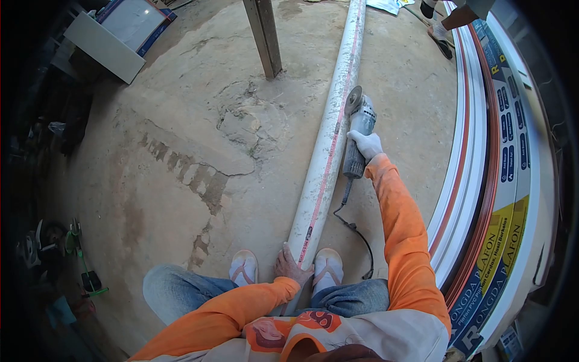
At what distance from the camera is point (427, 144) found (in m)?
0.574

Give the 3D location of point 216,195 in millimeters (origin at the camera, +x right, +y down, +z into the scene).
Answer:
(-273, 34, 630)

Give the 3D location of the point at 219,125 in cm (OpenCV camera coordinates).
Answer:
(-27.1, -22.6, 62.9)

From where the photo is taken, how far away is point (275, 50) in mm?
501

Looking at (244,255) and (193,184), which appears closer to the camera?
(244,255)

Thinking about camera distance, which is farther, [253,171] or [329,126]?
[253,171]

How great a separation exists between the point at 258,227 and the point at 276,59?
595mm

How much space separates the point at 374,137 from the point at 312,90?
1.117ft

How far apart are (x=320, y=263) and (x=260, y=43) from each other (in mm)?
716

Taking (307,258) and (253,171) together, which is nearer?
(307,258)

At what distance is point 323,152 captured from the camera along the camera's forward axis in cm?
50.6

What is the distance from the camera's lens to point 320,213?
0.500 meters

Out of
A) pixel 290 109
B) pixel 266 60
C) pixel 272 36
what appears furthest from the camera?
pixel 290 109

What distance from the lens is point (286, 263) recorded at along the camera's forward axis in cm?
47.6

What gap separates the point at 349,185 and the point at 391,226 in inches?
6.20

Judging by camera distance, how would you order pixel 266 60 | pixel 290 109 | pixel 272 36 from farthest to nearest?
1. pixel 290 109
2. pixel 266 60
3. pixel 272 36

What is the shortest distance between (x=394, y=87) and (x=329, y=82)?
0.282 metres

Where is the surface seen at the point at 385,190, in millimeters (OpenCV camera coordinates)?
(202, 9, 366)

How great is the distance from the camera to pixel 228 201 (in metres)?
0.625

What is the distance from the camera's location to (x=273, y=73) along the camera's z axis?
0.601 m

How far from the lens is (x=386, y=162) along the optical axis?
1.223 feet

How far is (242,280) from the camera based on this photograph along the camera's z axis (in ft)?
1.762

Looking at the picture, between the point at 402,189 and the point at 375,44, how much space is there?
30.33 inches
